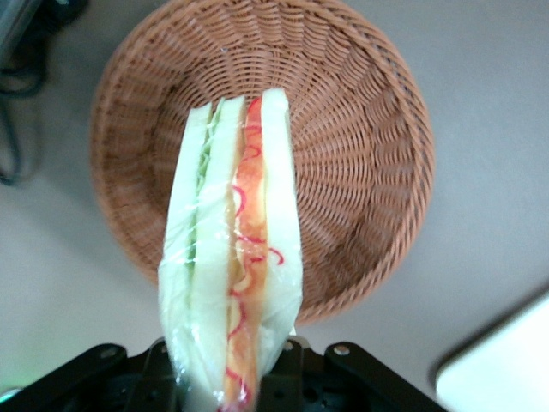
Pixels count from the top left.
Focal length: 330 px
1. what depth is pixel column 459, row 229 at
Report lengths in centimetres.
32.6
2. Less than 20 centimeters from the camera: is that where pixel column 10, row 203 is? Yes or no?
No.
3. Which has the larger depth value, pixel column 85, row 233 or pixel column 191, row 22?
pixel column 85, row 233
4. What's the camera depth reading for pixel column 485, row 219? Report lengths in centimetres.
31.9
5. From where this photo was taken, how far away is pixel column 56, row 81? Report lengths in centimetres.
33.3
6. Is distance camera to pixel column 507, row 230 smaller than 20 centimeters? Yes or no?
No.
